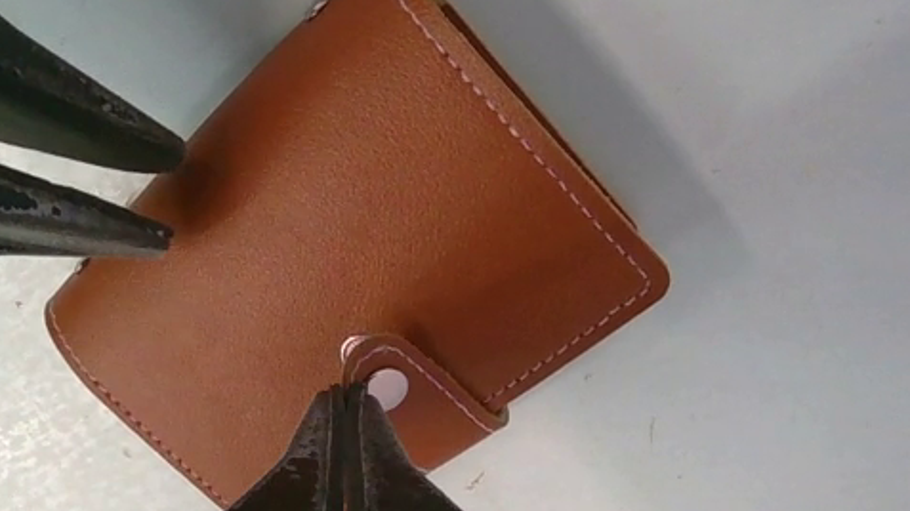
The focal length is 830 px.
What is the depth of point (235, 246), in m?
0.154
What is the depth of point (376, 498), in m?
0.094
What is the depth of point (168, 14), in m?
0.158
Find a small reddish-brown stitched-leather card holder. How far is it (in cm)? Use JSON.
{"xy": [405, 243], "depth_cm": 14.5}
